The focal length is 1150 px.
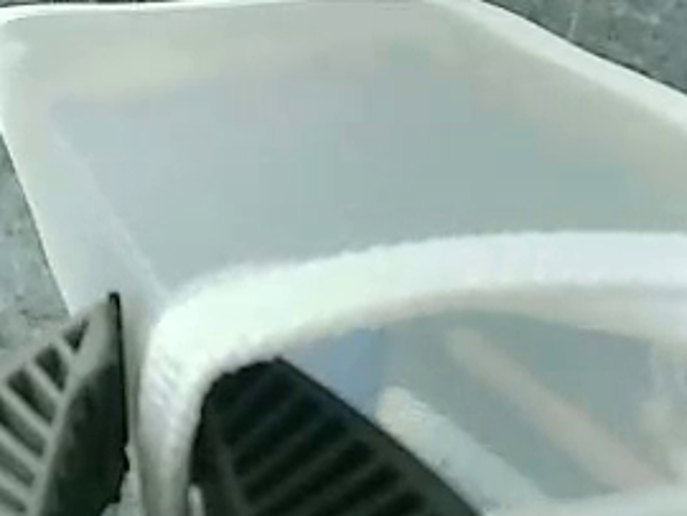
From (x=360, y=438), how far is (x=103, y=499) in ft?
0.091

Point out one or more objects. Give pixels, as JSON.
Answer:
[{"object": "pouch", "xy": [459, 163]}]

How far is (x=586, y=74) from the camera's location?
0.295 m

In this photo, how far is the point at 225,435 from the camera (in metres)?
0.110

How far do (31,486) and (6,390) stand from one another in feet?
0.052

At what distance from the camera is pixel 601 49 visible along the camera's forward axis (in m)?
0.300

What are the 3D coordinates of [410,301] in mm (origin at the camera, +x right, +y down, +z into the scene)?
(7, 5, 122)

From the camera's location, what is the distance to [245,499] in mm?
102

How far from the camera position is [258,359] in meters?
0.117

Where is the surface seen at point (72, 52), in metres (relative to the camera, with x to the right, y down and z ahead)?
(-0.065, -0.049, 0.268)

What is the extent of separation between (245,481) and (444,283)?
0.033 m

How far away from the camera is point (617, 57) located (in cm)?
30.1

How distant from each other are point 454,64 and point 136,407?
7.40 inches

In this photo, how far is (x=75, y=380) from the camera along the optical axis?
11.6 centimetres

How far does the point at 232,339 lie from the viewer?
114 mm
